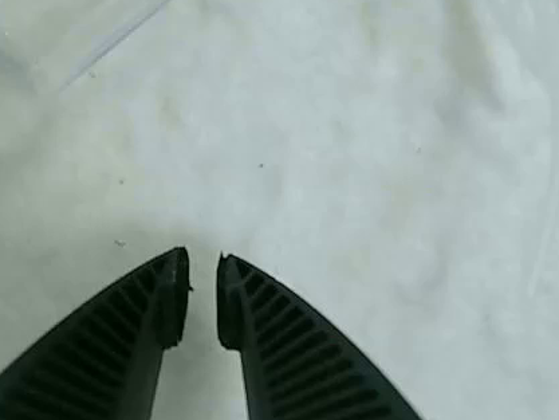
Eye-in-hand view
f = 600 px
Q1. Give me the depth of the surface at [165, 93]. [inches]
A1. Looks like 6.1 inches.

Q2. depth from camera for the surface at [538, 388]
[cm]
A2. I'd estimate 16.2 centimeters.

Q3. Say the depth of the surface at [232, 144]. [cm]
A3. 15.5 centimeters or so.

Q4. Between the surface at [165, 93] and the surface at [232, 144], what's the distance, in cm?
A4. Roughly 2.2 centimeters.

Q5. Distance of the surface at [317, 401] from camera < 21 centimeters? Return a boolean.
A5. true

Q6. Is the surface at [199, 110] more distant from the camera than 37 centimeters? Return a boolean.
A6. false

